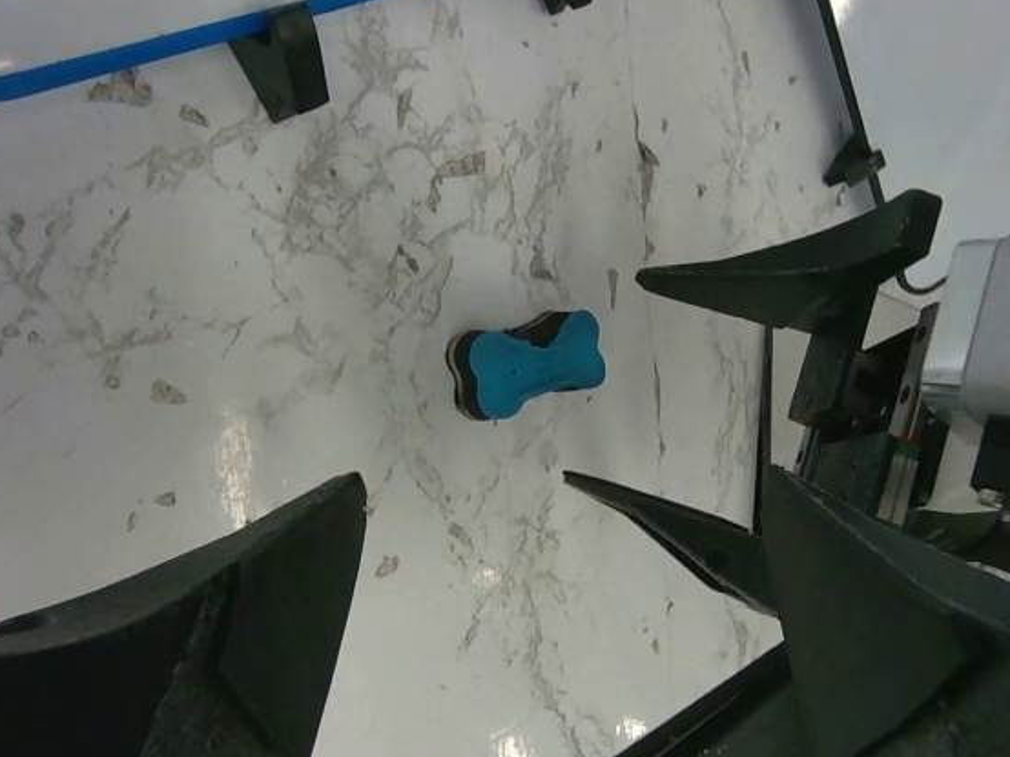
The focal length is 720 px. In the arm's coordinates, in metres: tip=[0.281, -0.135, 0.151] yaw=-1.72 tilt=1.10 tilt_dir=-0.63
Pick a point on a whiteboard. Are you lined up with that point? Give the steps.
Whiteboard: pixel (61, 19)
Spot straight below the gripper: (296, 459)
Error right in the image ≈ -0.073 m
Error up in the image ≈ 0.131 m
Image right, in the arm's axes = (cos(yaw), sin(yaw)) = (cos(-1.72), sin(-1.72)) = (-0.149, -0.989)
Image up, in the arm's axes = (-sin(yaw), cos(yaw)) = (0.989, -0.149)
Move = error right * image right + error up * image up = -0.073 * (-0.149, -0.989) + 0.131 * (0.989, -0.149) = (0.140, 0.053) m
Target = tip + move = (0.281, -0.135) + (0.140, 0.053) = (0.421, -0.082) m
Distance to move = sqrt(0.140^2 + 0.053^2) = 0.150 m
Lined up (within 0.02 m)? 0.150 >= 0.02, so no
